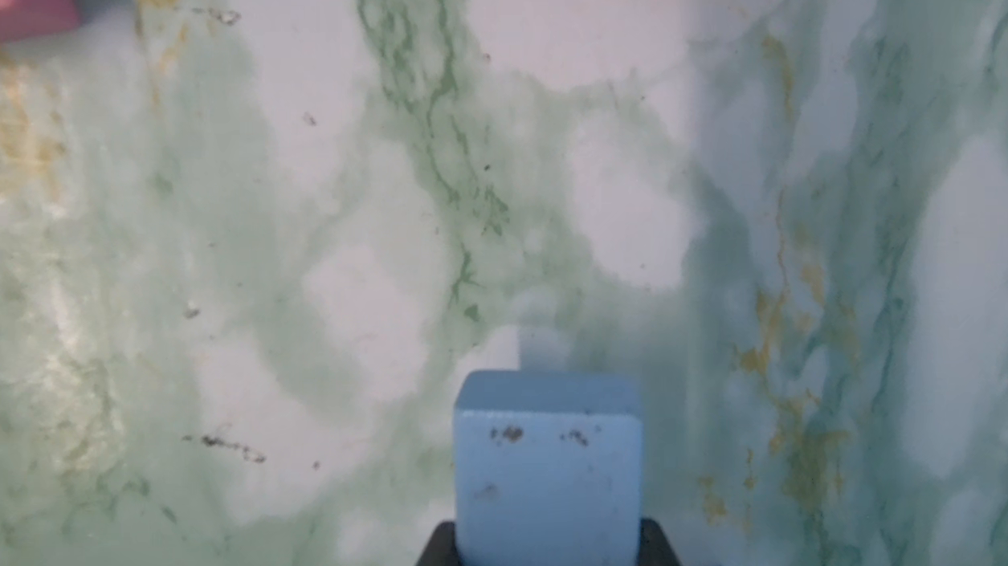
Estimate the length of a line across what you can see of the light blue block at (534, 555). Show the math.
Real size ≈ 2.5 cm
Edge pixels: (461, 555), (636, 555)
Size in the image = 636 − 461 = 175 px
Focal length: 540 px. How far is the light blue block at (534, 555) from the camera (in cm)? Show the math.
Depth = focal length × real size ÷ size in the image = 540 × 2.5 ÷ 175 = 7.7 cm
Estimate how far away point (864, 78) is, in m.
0.13
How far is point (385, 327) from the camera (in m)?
0.11
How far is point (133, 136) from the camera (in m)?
0.09
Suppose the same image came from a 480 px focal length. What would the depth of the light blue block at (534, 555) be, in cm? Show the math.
Depth = focal length × real size ÷ size in the image = 480 × 2.5 ÷ 175 = 6.9 cm
